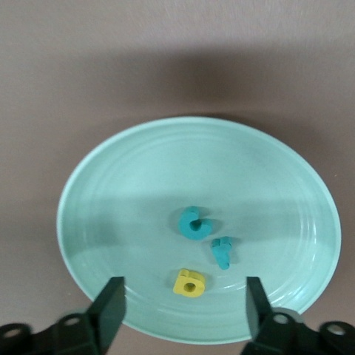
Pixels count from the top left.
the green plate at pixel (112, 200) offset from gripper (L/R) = Left: 5.5 cm
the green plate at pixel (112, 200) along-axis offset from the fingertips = 4.7 cm
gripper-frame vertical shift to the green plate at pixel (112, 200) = Up: 4.4 cm
